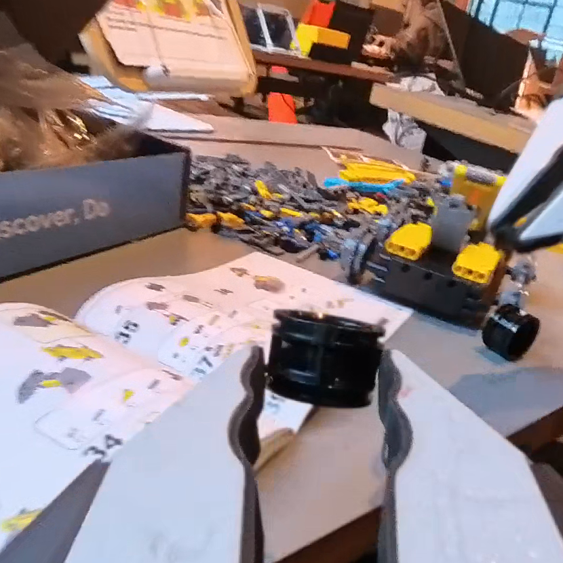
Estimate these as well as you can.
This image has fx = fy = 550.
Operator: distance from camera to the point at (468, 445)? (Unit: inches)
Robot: 3.6in
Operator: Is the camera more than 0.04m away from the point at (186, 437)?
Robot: Yes
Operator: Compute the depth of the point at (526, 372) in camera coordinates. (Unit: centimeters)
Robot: 32.2cm
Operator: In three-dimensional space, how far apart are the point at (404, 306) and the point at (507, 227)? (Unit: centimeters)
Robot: 18.9cm
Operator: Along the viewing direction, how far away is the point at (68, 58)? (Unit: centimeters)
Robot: 45.6cm
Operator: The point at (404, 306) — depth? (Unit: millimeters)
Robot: 381mm
